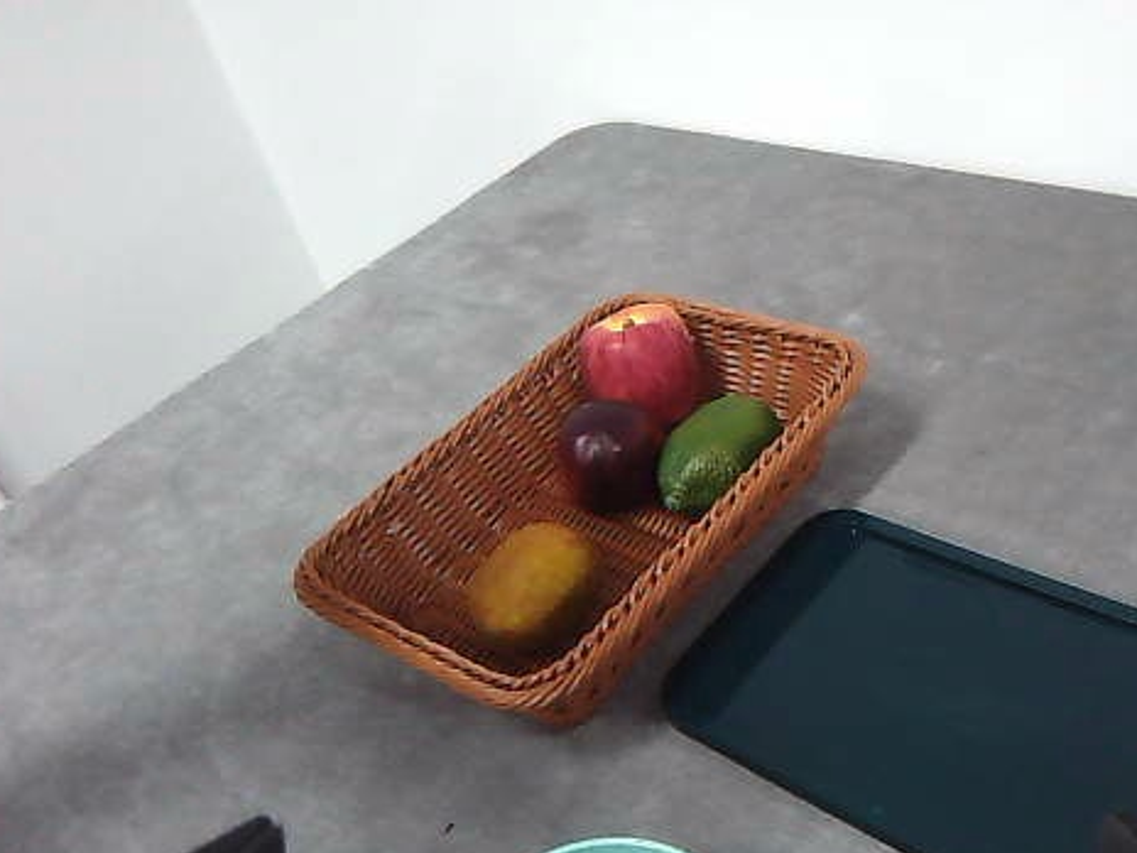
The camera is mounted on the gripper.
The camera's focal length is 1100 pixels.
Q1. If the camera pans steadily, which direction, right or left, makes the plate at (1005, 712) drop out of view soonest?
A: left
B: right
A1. A

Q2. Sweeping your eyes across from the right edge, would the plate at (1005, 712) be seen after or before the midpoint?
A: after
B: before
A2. B

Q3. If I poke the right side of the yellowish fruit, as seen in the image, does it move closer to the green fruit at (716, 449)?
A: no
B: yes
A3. A

